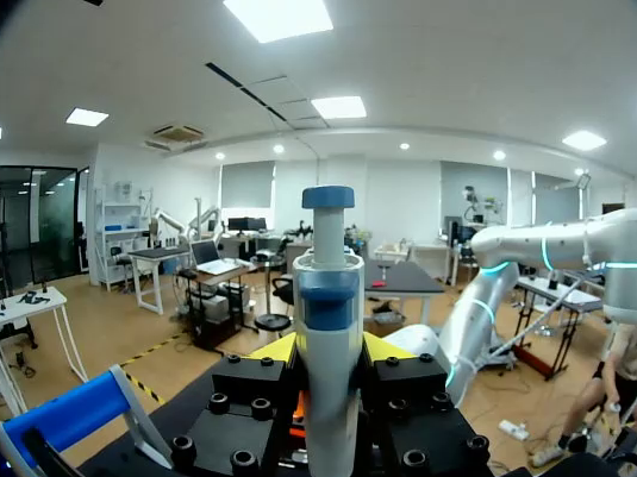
**Question:** delta depth the point at (232,322) vs the point at (228,274)? Roughly is fine. Say it as you would aloud.
**Answer:** Fifty centimetres

**Question:** delta depth the point at (403,194) vs the point at (179,318)? Roughly is fine. Say it as you would aloud.
**Answer:** Two hundred thirty-four centimetres

**Question:** delta depth the point at (188,118) vs the point at (425,83)? Roughly is fine. Say it as you would aloud.
**Answer:** Ninety-five centimetres

**Question:** what is distance of the point at (248,325) to the camera
Roughly is fine. Say it as you would aloud.
**Answer:** Two hundred sixty-one centimetres

**Question:** Report the point-to-point distance between the point at (425,83) and the point at (403,194). Roughly is fine. Say it as you would aloud.
**Answer:** Three hundred ten centimetres

**Question:** Quick check: how far is the point at (179,318) from the point at (248,325)? Roughly is fine. Say it as you would aloud.
**Answer:** Ninety-three centimetres

